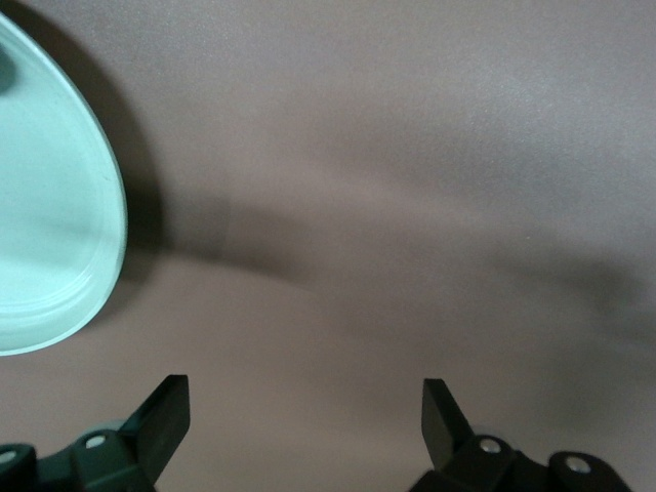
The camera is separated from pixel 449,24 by 19.0 cm.
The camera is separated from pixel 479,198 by 22.5 cm.
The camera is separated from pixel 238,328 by 25.8 cm.
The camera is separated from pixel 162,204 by 22.3 cm.
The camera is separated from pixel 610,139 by 21.3 cm.
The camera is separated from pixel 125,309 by 25.0 cm.
